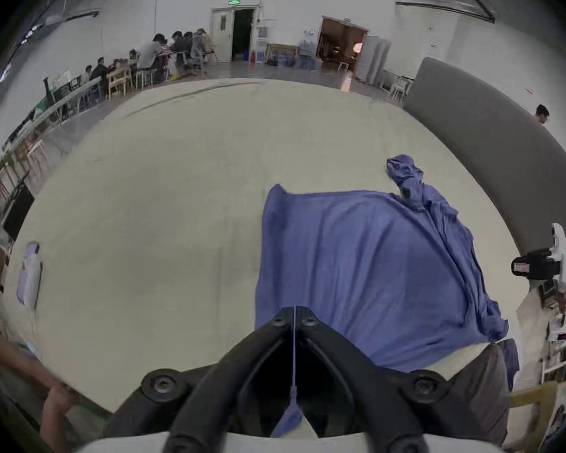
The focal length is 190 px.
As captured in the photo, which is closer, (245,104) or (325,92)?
(245,104)

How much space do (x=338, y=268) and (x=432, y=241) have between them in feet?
0.76

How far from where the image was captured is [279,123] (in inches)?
21.27

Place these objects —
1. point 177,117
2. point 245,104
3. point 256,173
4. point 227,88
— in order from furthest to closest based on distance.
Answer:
1. point 227,88
2. point 245,104
3. point 177,117
4. point 256,173

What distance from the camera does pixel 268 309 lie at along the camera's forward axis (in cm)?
23.0

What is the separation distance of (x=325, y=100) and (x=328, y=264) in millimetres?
867

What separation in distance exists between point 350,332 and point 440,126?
1.28 meters

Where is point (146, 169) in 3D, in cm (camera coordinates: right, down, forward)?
(-33.5, -13.8, 36.7)

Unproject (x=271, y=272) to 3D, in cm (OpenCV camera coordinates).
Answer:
(-1.7, 6.5, 26.2)

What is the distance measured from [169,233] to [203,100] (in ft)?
2.25

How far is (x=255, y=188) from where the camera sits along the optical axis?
0.36 meters

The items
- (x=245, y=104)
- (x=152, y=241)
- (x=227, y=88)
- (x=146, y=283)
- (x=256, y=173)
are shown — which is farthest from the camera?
(x=227, y=88)

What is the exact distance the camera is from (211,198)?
333 mm

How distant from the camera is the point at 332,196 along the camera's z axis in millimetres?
356

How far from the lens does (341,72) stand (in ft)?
17.16

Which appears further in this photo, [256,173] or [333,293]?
[256,173]

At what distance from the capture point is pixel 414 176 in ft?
1.31

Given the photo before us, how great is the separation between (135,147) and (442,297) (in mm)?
854

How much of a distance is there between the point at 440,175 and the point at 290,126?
23.28 inches

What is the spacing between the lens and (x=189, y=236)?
284 millimetres

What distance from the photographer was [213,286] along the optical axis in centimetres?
24.3

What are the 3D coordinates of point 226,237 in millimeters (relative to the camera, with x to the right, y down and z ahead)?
(-91, 17, 290)
